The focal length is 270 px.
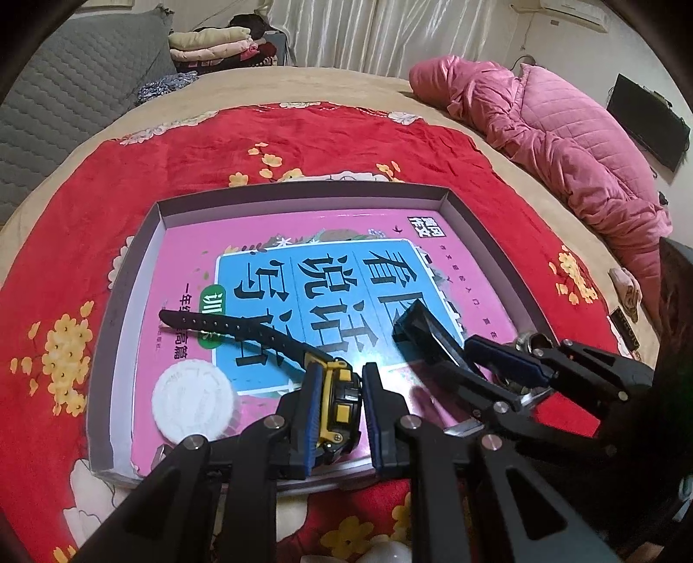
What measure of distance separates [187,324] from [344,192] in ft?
0.59

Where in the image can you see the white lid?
(195, 407)

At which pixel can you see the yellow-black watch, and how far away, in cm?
[340,405], 10.2 cm

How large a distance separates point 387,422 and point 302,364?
6.8 centimetres

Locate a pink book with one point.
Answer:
(182, 256)

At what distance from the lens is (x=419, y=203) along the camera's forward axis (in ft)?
0.87

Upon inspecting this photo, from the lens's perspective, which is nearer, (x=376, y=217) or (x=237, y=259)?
(x=237, y=259)

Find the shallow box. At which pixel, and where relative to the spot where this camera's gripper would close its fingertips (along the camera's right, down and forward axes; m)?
[477,243], offset (0.129, -0.092, 0.099)

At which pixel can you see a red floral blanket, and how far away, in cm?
[143, 182], 24.4 cm

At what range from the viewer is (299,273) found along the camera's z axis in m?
0.19

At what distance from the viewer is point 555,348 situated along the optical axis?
12.2 cm

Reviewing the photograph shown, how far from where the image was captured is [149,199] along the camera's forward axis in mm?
225

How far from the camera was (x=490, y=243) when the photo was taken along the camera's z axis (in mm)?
215

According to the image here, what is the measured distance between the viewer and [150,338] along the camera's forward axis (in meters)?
0.14

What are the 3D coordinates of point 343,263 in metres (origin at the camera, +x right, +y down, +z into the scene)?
(0.000, -0.031, 0.206)

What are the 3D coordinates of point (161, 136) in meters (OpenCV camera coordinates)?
(-0.328, -0.299, 0.322)

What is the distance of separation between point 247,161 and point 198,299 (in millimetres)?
185

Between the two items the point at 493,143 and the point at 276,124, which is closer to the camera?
the point at 276,124

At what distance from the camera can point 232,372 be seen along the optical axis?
143 millimetres

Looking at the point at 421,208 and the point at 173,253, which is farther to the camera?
the point at 421,208

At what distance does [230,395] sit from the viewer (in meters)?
0.12

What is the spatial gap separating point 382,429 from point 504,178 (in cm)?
56.4
